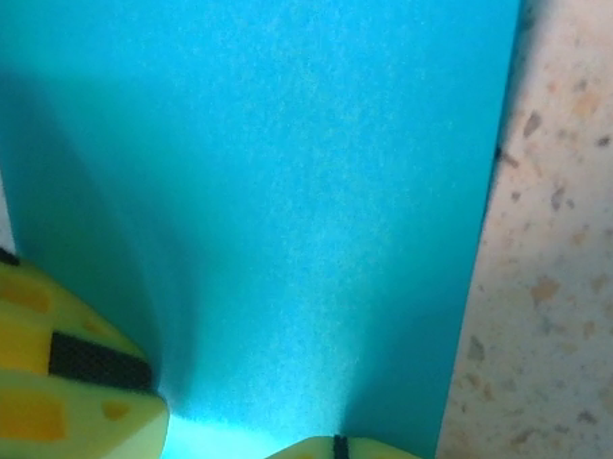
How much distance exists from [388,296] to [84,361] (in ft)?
0.21

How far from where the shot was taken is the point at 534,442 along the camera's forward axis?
0.247ft

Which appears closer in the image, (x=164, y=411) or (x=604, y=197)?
(x=604, y=197)

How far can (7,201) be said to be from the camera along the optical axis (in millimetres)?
124

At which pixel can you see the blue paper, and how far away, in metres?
(269, 184), 0.089 metres

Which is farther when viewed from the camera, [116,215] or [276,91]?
[116,215]

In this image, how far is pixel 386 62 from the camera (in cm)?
7.6

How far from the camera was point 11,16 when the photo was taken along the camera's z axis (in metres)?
0.11

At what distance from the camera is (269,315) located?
0.09 meters

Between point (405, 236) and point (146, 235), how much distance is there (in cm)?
5.3

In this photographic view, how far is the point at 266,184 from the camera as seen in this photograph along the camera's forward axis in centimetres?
8.9

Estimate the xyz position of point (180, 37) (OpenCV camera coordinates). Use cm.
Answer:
(-2.1, -3.2, 9.2)

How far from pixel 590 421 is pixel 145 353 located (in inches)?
3.37

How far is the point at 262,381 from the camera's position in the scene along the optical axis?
0.10 m

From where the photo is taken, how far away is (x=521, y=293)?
0.239ft

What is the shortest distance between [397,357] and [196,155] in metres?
0.05

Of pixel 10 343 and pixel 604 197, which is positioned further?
pixel 10 343

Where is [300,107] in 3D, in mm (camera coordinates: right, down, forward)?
(-1, -19, 84)
